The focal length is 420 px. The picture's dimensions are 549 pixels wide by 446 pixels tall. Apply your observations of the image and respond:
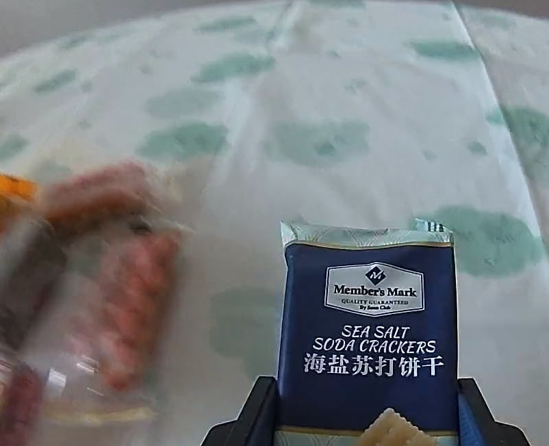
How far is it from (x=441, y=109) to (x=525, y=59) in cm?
13.7

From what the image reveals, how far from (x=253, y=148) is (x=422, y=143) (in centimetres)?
10.2

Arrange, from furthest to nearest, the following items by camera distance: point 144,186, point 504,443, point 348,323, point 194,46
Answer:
1. point 194,46
2. point 144,186
3. point 348,323
4. point 504,443

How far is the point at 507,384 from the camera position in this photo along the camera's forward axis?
139 millimetres

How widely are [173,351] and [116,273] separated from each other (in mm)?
44

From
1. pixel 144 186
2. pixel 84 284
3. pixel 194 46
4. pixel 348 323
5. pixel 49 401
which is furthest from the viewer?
pixel 194 46

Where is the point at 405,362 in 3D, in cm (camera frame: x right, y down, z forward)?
(3.4, 3.7, 10.3)

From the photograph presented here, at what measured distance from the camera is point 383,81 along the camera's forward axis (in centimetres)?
29.4

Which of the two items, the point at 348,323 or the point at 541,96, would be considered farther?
the point at 541,96

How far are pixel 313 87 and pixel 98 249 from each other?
18.4 centimetres

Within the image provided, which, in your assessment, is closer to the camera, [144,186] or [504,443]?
[504,443]

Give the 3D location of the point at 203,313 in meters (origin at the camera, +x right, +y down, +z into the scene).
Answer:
(-0.033, 0.040, 0.186)

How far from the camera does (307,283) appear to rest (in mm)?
125

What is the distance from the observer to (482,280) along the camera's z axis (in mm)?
172

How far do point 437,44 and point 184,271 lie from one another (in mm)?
289

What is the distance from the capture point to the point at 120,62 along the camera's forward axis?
40.2 cm

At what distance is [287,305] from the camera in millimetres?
122

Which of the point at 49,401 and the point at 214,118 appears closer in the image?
the point at 49,401

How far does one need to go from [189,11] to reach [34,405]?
1.533ft

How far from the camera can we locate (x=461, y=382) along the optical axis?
9.8 cm

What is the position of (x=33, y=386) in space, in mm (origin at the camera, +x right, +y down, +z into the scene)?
(-118, 70, 165)

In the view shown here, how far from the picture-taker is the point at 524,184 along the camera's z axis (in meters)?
0.208

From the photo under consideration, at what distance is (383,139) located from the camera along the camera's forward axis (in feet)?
0.812
